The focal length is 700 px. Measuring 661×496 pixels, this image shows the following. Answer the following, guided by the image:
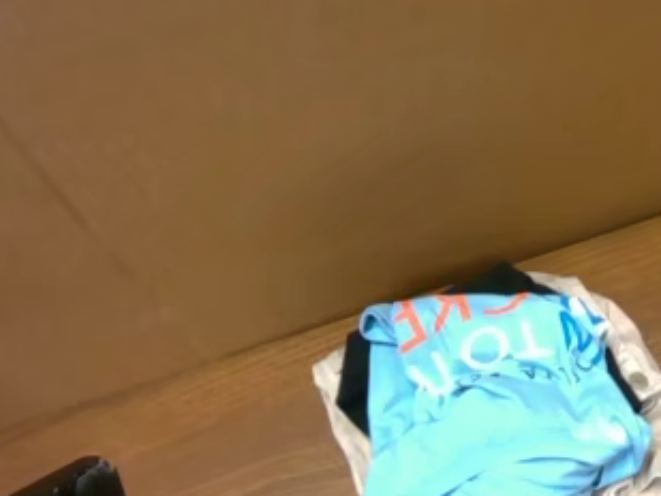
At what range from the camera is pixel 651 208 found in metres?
0.727

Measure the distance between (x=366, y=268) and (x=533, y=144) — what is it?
0.208 meters

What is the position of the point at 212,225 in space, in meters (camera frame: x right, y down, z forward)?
(-0.095, -0.019, 0.608)

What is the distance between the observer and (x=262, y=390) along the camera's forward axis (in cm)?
73.6

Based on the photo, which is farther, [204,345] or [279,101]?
[204,345]

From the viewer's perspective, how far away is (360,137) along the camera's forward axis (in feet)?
1.850

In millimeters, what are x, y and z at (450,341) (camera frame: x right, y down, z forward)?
(96, 74, 544)

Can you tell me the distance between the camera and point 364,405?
563mm

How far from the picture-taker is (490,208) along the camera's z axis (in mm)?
669

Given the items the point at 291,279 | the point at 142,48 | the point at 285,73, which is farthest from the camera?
the point at 291,279

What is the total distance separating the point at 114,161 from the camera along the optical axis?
53.6cm

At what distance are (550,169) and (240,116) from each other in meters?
0.298

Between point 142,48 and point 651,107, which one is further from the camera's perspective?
point 651,107

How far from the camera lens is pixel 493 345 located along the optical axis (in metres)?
0.525

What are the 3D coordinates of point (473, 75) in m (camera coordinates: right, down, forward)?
(0.114, -0.136, 0.535)

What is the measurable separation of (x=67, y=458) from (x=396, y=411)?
1.263 ft

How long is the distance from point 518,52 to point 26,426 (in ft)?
2.075

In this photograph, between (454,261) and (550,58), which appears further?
(454,261)

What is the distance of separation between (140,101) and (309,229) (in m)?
0.197

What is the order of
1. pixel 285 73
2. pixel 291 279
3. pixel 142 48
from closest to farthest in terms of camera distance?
1. pixel 142 48
2. pixel 285 73
3. pixel 291 279

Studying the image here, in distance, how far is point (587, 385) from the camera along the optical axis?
1.611ft

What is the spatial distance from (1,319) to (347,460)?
32.7 centimetres

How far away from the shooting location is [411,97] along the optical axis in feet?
1.775
